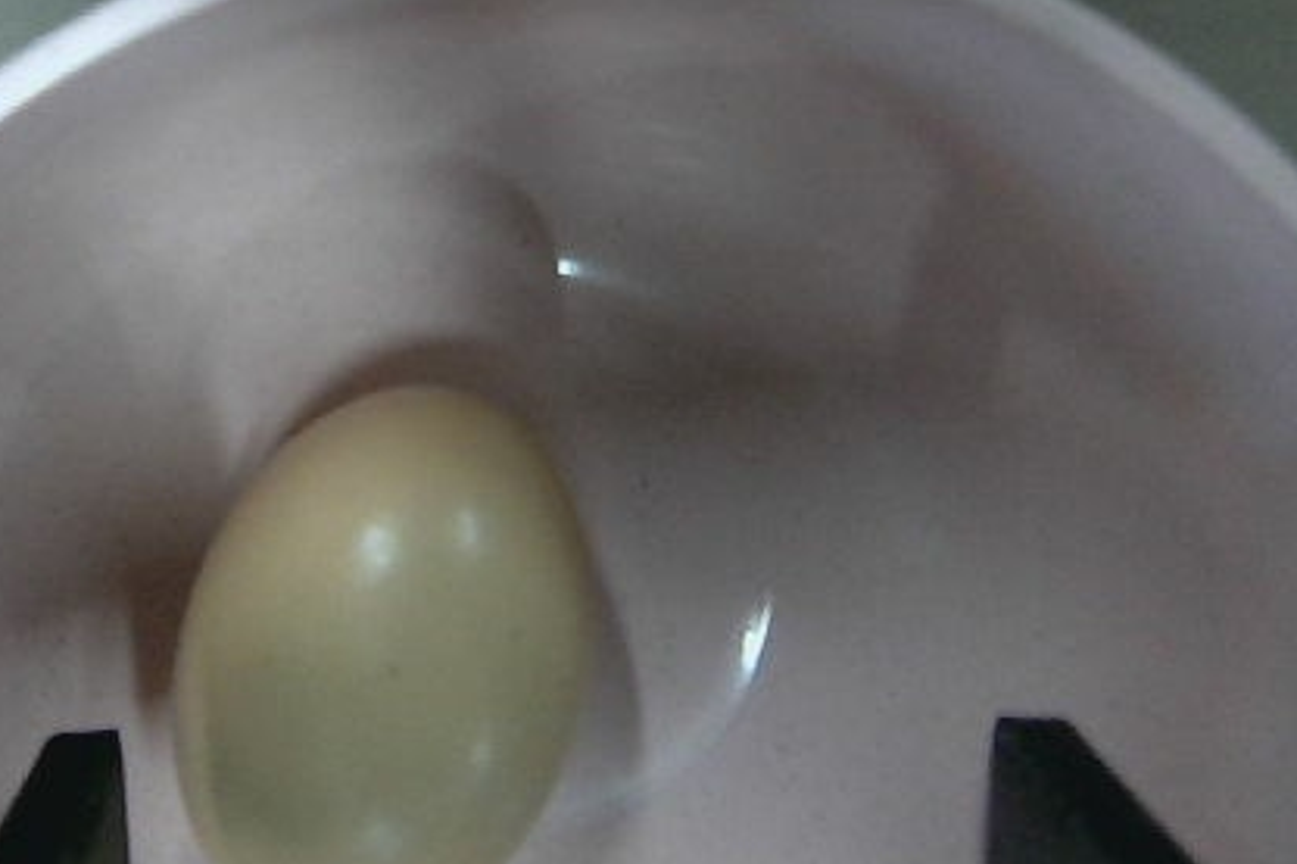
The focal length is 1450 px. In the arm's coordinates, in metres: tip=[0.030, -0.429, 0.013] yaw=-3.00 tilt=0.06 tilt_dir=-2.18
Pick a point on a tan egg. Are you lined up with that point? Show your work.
Tan egg: pixel (381, 650)
Going straight down, the gripper lands at: (547, 767)
Gap right in the picture ≈ -0.018 m
Gap up in the picture ≈ 0.019 m
Picture right, in the arm's axes = (cos(yaw), sin(yaw)) = (cos(-3.00), sin(-3.00)) = (-0.990, -0.141)
Picture up, in the arm's axes = (-sin(yaw), cos(yaw)) = (0.141, -0.990)
Move = gap right · picture right + gap up · picture up = -0.018 · (-0.990, -0.141) + 0.019 · (0.141, -0.990) = (0.020, -0.016) m
Target = tip + move = (0.030, -0.429) + (0.020, -0.016) = (0.050, -0.445) m
Distance to move = √(0.020² + (-0.016)²) = 0.026 m
Lined up (within 0.02 m)? 0.026 ≥ 0.02, so no
